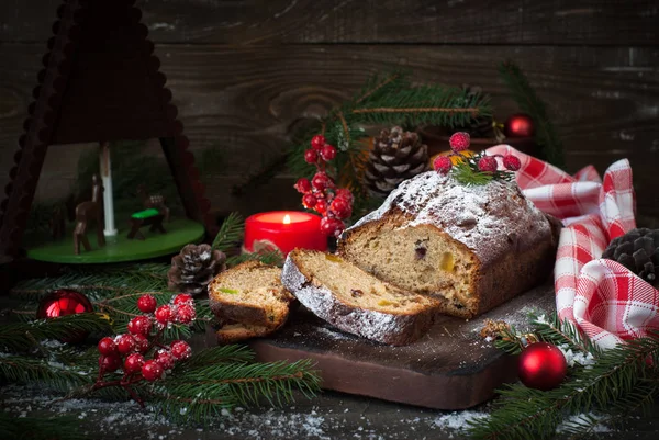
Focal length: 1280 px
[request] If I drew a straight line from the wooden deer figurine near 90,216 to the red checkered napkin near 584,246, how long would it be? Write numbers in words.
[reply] forty centimetres
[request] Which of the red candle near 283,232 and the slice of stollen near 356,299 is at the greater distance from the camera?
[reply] the red candle
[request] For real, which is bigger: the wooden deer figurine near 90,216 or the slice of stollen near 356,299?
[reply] the slice of stollen
